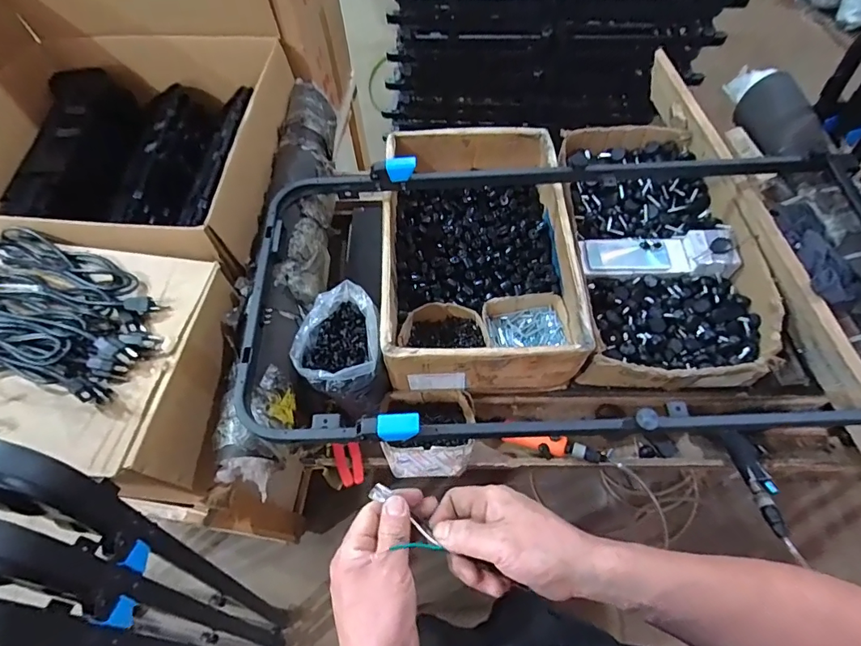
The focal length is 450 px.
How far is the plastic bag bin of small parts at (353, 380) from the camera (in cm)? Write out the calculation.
Edges: (348, 279), (348, 415)
Actual size ~ 24.3 cm
Size in pixels = 415 - 279 = 136 px
Depth = focal length * actual size / size in pixels = 450 * 24.3 / 136 = 80.4 cm
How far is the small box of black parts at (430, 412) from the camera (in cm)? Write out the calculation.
Edges: (380, 443), (473, 443)
Actual size ~ 16.7 cm
Size in pixels = 473 - 380 = 93 px
Depth = focal length * actual size / size in pixels = 450 * 16.7 / 93 = 80.8 cm
